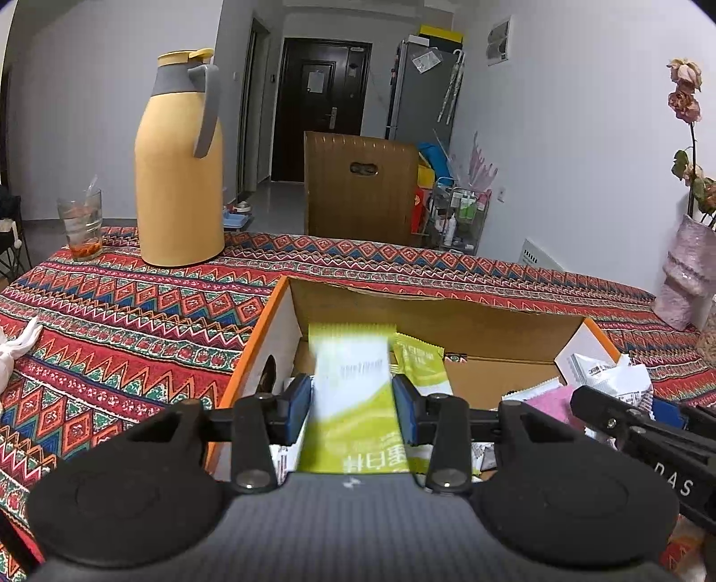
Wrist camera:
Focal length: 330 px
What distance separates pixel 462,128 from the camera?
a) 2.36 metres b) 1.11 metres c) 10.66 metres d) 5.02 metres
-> a)
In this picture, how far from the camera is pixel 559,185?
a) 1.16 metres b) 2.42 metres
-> a)
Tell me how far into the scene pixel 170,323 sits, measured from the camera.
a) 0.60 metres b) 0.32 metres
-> b)
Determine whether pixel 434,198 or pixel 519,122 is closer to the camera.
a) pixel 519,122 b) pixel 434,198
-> a)
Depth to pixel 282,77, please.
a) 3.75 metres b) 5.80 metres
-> a)
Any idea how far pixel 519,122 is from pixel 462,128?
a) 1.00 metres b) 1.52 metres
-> a)
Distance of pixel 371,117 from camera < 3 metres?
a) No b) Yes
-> a)
